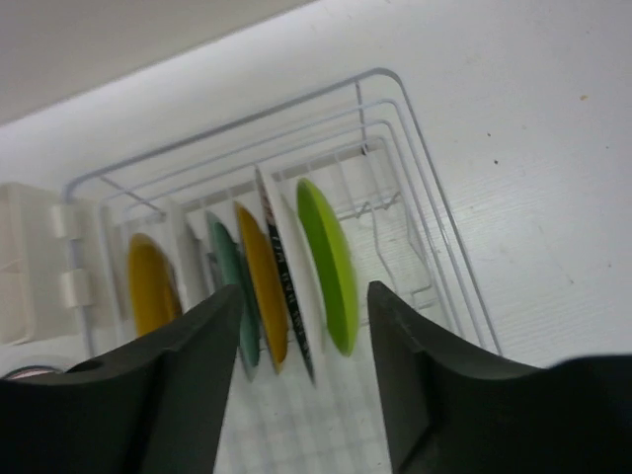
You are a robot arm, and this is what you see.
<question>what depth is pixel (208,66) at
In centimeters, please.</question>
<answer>About 45.5 centimeters</answer>
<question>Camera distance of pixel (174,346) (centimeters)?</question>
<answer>About 8.7 centimeters</answer>
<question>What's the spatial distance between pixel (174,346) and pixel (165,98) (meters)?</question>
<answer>About 0.442 meters</answer>
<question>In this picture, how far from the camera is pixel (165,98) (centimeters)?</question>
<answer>About 45.7 centimeters</answer>
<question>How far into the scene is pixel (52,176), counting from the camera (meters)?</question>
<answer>About 0.464 meters</answer>
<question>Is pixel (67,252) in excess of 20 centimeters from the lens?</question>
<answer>Yes</answer>
